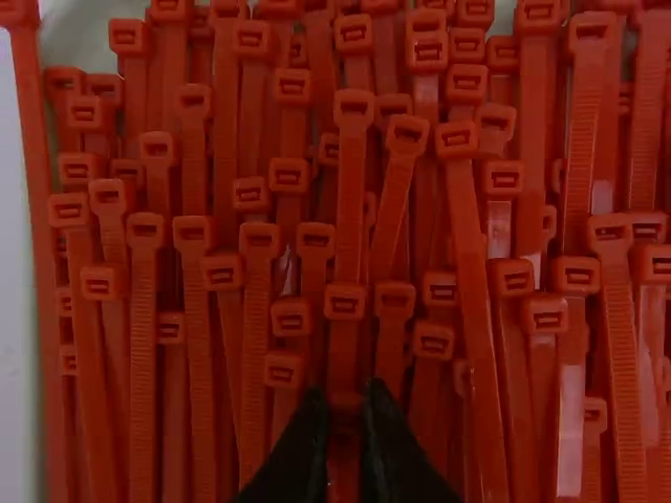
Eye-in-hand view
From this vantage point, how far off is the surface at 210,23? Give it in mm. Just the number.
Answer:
102
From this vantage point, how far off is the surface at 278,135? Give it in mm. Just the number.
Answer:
100
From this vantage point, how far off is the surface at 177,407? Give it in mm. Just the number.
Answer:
101
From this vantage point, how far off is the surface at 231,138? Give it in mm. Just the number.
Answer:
100
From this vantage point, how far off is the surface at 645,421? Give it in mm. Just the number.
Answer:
89
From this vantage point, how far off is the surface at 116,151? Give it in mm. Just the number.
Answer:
106
